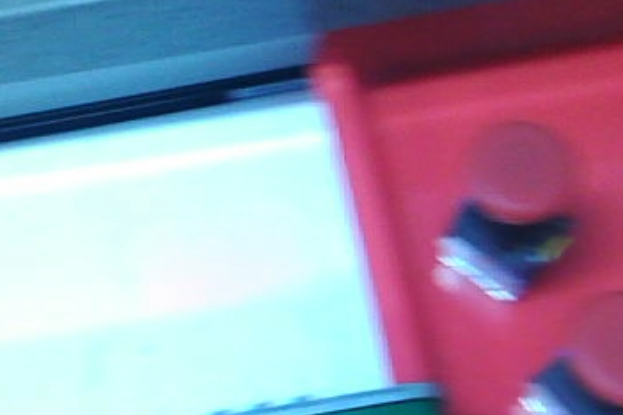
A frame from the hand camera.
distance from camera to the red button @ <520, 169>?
11.8 in

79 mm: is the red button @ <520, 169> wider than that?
No

